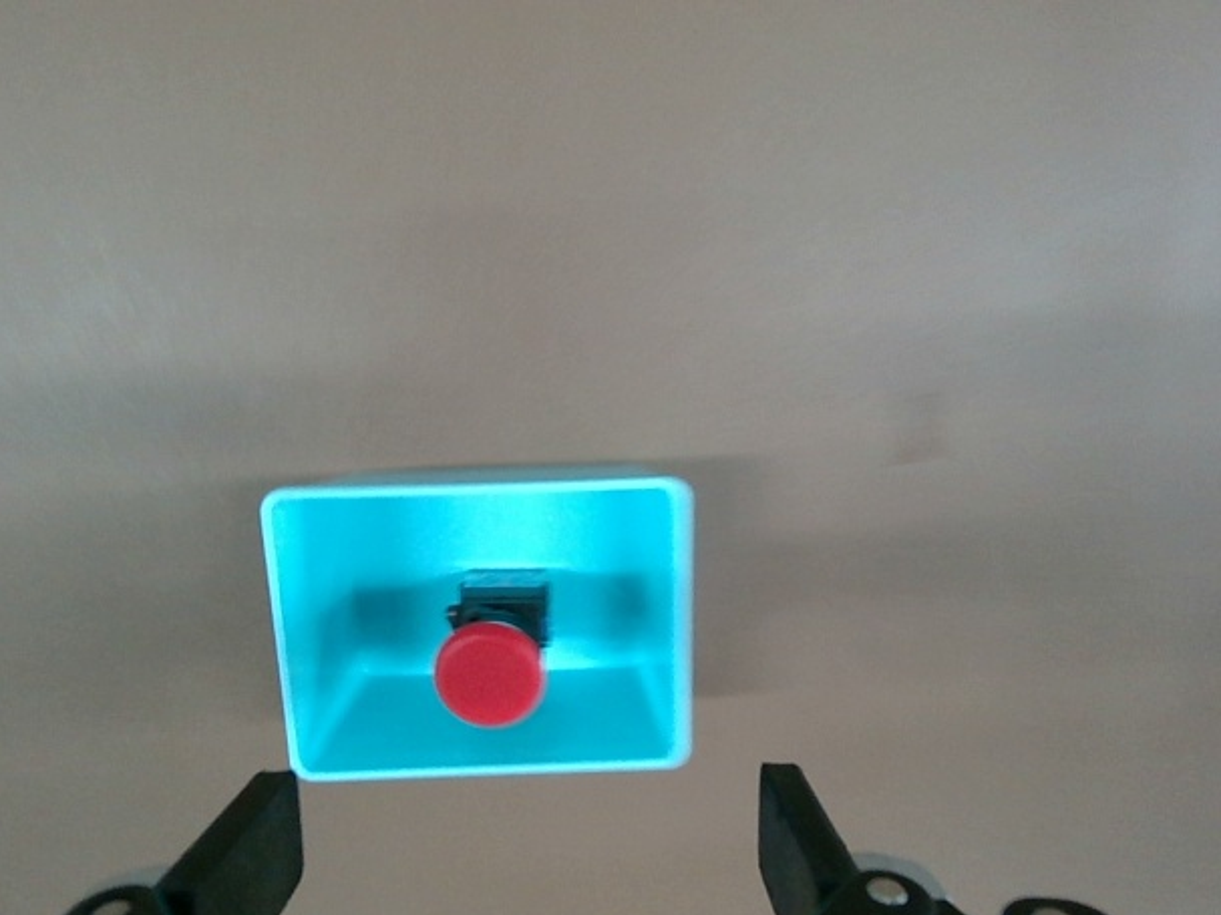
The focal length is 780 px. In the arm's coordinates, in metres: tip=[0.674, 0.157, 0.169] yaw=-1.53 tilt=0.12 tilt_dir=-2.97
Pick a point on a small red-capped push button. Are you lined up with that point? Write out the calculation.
Small red-capped push button: at (487, 676)
Spot straight below the gripper: (553, 551)
Offset right in the picture ≈ -0.021 m
Offset up in the picture ≈ -0.020 m
Picture right, in the arm's axes = (cos(yaw), sin(yaw)) = (cos(-1.53), sin(-1.53)) = (0.041, -0.999)
Picture up, in the arm's axes = (-sin(yaw), cos(yaw)) = (0.999, 0.041)
Move = offset right × picture right + offset up × picture up = -0.021 × (0.041, -0.999) + (-0.020) × (0.999, 0.041) = (-0.021, 0.020) m
Target = tip + move = (0.674, 0.157) + (-0.021, 0.020) = (0.653, 0.177) m
Length of the move = √((-0.021)² + 0.020²) = 0.029 m
Lined up (within 0.02 m)? 0.029 ≥ 0.02, so no
